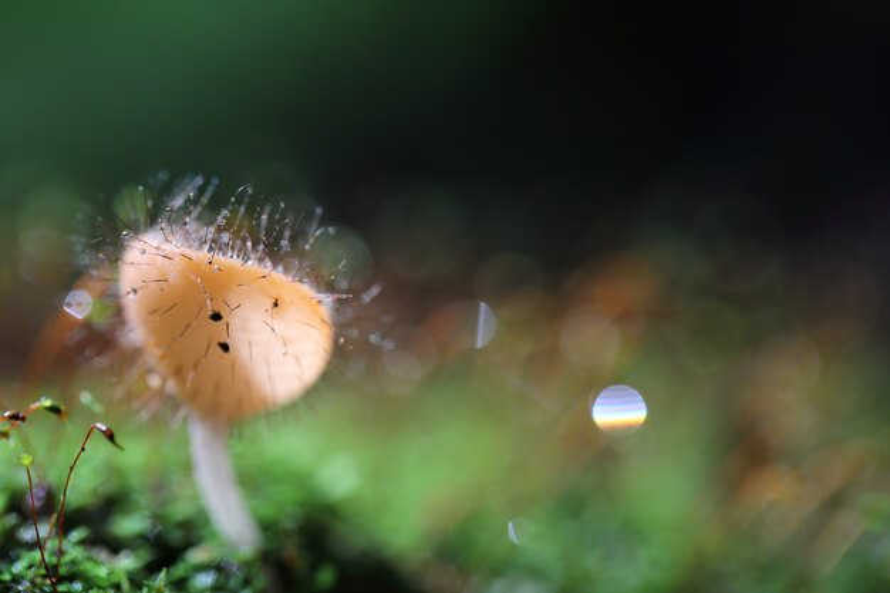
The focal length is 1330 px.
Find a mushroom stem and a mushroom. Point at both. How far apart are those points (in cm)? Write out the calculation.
Mushroom stem: pixel (221, 485), depth ≈ 12.8 cm
Mushroom: pixel (221, 346), depth ≈ 11.8 cm
Gap in the image plane ≈ 1.4 cm
Depth gap = 12.8 − 11.8 = 1.0 cm
Distance = √(gap in the image plane² + depth gap²) = √(1.4² + 1.0²) = 1.7 cm
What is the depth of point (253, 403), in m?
0.12
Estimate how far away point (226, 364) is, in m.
0.12
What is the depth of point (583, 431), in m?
0.17
